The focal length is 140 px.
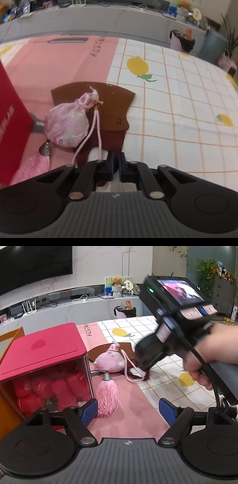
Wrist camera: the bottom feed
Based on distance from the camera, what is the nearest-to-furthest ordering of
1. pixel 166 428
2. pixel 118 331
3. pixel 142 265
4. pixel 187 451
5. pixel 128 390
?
1. pixel 187 451
2. pixel 166 428
3. pixel 128 390
4. pixel 118 331
5. pixel 142 265

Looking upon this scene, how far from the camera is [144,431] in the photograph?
179mm

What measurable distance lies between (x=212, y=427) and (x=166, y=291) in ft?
0.50

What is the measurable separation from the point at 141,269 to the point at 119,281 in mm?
420

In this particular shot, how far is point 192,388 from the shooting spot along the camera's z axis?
244mm

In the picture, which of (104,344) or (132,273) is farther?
(132,273)

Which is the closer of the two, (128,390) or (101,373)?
(128,390)

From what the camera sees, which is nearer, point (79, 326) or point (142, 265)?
point (79, 326)

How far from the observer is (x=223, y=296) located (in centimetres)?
202.7

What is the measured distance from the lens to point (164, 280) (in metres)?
0.15

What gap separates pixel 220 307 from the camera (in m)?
2.17

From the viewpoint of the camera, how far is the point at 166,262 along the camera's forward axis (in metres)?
1.64

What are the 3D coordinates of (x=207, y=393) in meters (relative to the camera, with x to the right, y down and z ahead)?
(0.177, 0.055, 0.229)

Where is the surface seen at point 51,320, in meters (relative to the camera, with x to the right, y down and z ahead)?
(-0.806, -0.524, 1.434)

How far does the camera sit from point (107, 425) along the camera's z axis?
0.19 meters

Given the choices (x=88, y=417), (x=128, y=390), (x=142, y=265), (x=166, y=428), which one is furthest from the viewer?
(x=142, y=265)

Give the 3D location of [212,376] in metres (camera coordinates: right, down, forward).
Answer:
(0.098, 0.012, 0.120)

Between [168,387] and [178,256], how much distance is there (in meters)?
2.48

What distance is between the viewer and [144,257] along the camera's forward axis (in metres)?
1.52

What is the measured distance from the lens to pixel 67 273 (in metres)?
1.30

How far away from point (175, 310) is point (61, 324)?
1.62 m

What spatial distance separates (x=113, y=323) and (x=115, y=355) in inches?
10.80

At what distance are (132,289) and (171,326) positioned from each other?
186.3cm
